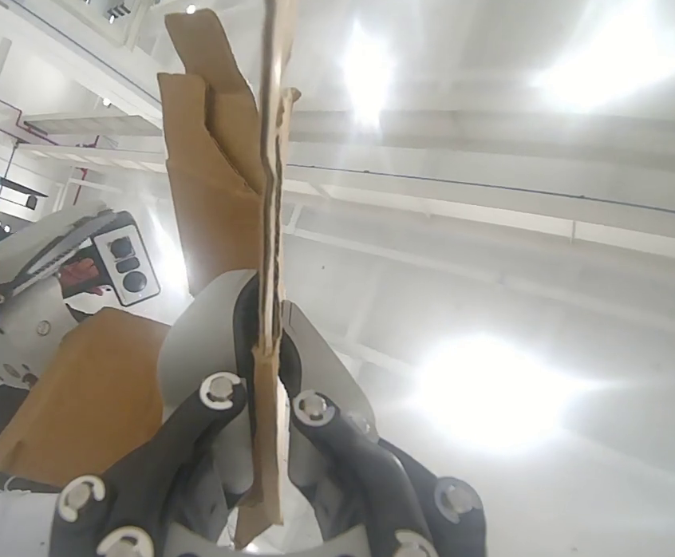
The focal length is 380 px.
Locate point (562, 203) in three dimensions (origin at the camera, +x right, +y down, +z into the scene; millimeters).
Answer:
(2073, -693, 3934)

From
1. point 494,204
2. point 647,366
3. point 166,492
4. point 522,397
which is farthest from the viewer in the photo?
point 494,204

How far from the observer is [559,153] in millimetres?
4121

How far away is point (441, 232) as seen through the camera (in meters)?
4.848

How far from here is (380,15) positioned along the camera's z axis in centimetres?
455.9

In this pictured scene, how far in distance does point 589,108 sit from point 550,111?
32.1cm

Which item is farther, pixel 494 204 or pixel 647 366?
pixel 494 204

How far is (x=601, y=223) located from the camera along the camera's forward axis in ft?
12.107

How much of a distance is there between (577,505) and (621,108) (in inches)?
138.12

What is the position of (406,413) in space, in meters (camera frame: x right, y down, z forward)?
(0.789, 1.544, 4.436)

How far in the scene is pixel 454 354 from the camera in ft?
14.256

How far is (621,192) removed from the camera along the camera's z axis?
3.883m

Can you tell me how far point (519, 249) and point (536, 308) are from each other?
639 millimetres

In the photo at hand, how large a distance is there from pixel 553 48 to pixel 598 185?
52.61 inches

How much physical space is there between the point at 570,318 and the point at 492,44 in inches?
109.33

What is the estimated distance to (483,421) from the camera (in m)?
4.012

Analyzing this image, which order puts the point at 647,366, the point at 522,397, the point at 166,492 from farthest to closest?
the point at 522,397, the point at 647,366, the point at 166,492

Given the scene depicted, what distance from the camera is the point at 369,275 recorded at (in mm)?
5265

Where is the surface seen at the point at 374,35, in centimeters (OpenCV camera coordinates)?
(41.9, -280.5, 468.0)

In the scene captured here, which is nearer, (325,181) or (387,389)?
(387,389)

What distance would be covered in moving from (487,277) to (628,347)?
4.469 feet

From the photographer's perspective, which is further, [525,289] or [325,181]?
[325,181]

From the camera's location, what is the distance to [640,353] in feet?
11.532
